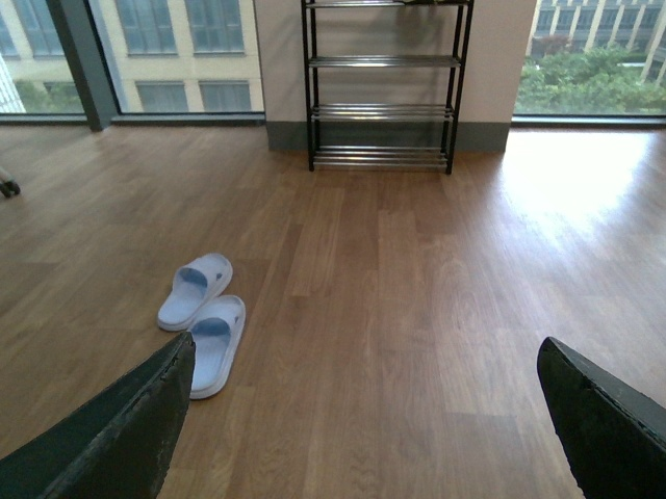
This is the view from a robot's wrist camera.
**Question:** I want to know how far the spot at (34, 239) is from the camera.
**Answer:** 1.110 m.

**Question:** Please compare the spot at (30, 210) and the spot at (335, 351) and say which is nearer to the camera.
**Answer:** The spot at (335, 351).

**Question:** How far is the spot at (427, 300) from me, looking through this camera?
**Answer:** 0.871 m.

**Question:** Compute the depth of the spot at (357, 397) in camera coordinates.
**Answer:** 0.677 m.

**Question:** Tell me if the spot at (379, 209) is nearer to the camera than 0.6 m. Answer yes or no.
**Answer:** No.

